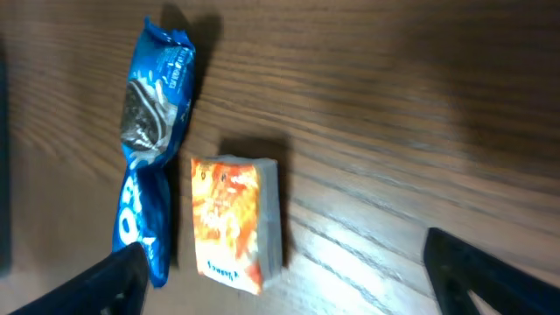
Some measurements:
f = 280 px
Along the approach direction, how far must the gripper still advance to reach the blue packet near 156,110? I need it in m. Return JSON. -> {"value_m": 0.105}
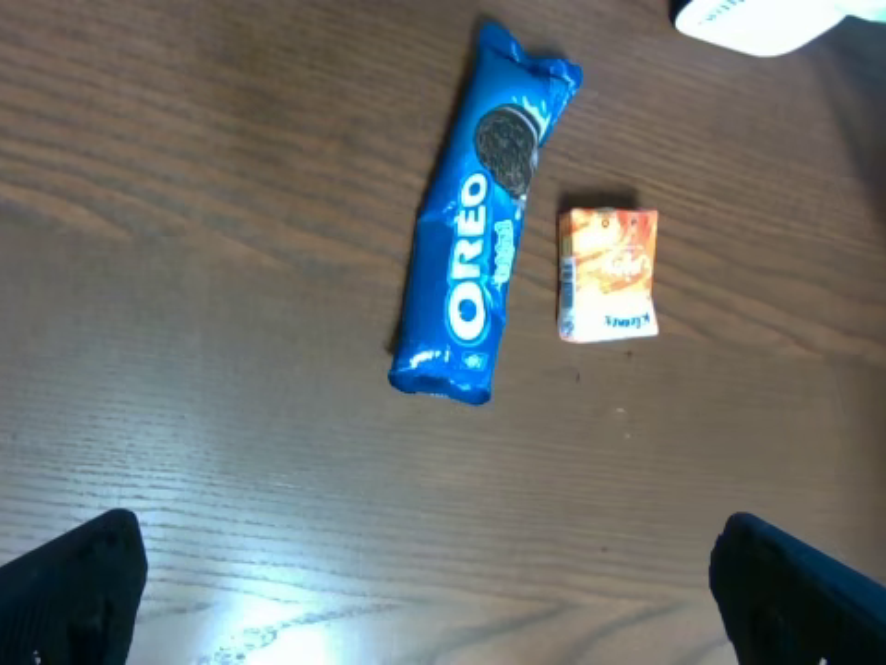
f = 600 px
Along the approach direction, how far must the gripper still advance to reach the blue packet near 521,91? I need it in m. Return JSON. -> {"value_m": 0.263}
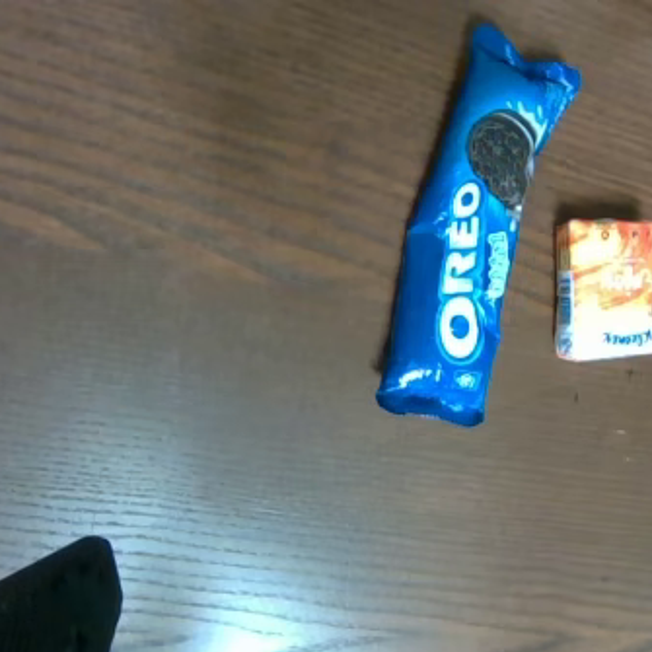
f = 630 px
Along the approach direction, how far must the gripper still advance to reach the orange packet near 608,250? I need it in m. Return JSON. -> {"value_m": 0.250}
